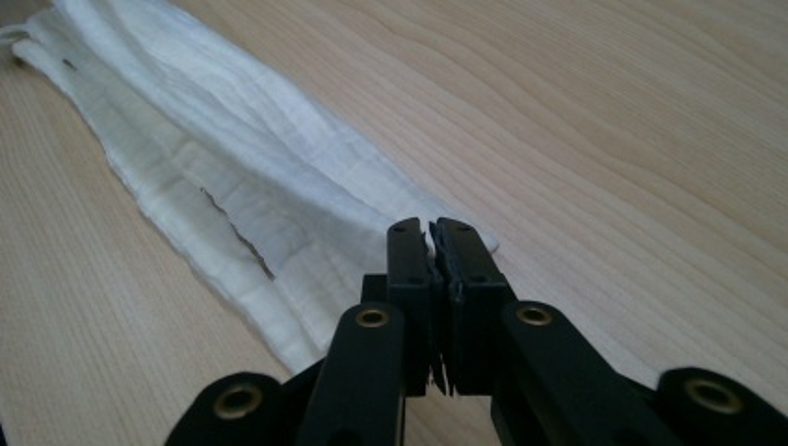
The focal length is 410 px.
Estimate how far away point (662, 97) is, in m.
0.198
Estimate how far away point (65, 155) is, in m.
0.190
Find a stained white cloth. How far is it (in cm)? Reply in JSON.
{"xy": [259, 181], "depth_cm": 16.9}
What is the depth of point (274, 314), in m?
0.139
